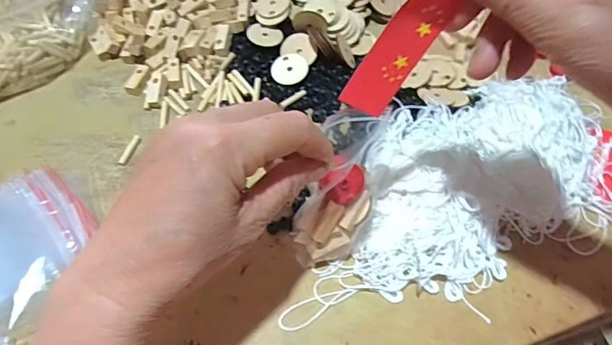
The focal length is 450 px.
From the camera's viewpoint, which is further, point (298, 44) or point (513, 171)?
point (298, 44)

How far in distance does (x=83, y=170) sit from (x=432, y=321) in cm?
29.6

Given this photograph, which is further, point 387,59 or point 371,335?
point 371,335

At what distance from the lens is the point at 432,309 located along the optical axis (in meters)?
0.322

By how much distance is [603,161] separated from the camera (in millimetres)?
393

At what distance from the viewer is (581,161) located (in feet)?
1.233

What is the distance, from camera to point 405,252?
327 mm

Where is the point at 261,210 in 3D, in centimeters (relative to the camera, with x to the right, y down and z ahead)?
(-2.3, 1.9, 22.9)

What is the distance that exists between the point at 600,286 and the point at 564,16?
0.242m

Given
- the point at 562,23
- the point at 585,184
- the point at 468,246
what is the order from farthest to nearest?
the point at 585,184 > the point at 468,246 > the point at 562,23

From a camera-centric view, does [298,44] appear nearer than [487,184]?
No

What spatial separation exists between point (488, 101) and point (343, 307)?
221 mm

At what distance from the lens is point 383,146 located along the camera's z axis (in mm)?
363

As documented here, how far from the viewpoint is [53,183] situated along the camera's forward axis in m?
0.356

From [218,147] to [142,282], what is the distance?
0.222 feet

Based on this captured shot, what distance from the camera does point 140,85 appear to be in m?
0.419

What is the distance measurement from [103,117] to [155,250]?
0.829ft

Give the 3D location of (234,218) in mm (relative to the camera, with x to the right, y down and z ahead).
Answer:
(-34, 22, 212)

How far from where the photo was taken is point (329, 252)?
0.323m

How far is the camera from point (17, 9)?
449 millimetres

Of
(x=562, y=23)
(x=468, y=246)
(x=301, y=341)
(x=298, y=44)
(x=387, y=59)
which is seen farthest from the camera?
(x=298, y=44)

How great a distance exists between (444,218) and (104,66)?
0.346 meters

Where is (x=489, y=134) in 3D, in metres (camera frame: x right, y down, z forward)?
(0.155, -0.032, 0.380)
